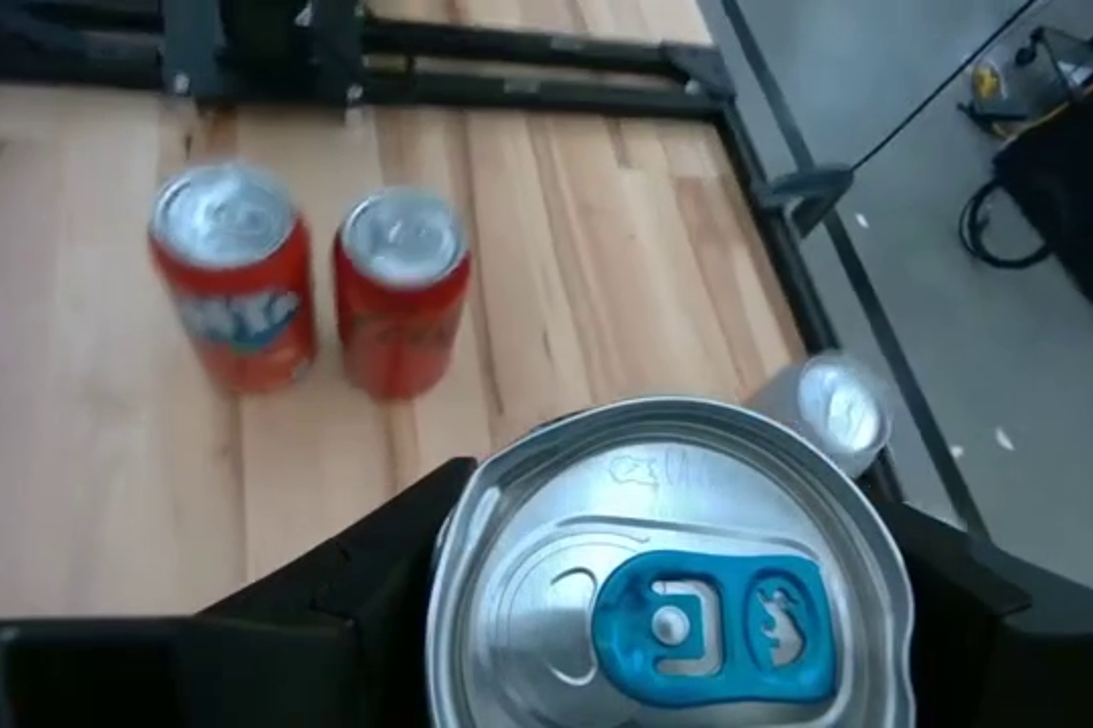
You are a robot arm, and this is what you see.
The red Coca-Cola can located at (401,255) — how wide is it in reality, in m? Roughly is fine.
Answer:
0.06
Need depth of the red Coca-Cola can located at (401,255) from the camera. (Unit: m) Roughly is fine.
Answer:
0.29
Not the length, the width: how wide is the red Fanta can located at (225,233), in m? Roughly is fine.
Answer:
0.06
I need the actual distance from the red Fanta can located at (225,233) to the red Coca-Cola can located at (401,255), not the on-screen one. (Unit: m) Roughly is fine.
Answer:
0.07
